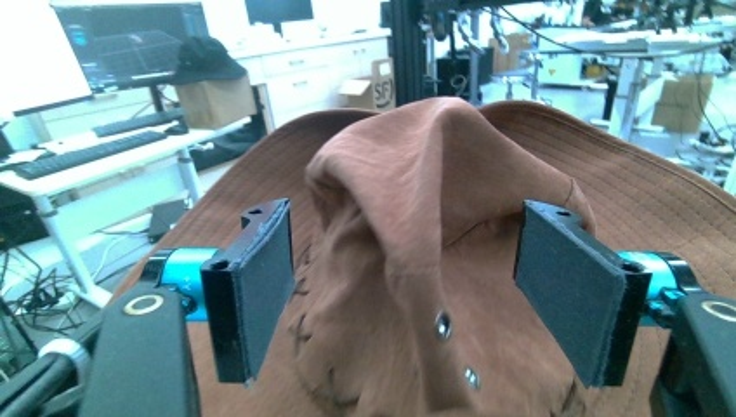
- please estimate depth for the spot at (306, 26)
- 332.2 cm.
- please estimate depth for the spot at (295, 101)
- 300.6 cm.
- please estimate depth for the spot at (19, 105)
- 124.4 cm.
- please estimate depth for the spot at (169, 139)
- 139.4 cm.
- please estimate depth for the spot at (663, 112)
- 284.8 cm.
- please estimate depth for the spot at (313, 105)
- 313.3 cm.
